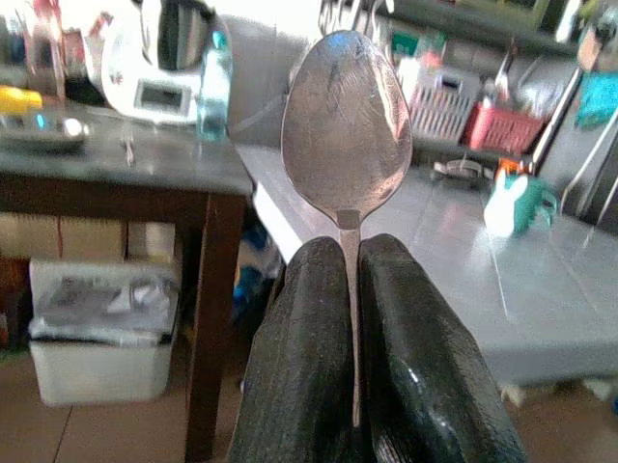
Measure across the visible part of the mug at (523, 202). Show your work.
Actual span ≈ 9.7 cm
Endpoints: (511, 234), (533, 178)
Span in pixels = √((533 - 511)² + (234 - 178)²) = 60 px
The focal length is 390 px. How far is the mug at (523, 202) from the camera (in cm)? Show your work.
Distance from the camera = focal length · actual span / span in pixels = 390 · 9.7 / 60 = 63.0 cm
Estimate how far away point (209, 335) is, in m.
0.784
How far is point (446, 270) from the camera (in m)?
0.453
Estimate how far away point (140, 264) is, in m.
1.132
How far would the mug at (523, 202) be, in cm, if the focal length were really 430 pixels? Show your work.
Distance from the camera = focal length · actual span / span in pixels = 430 · 9.7 / 60 = 69.5 cm
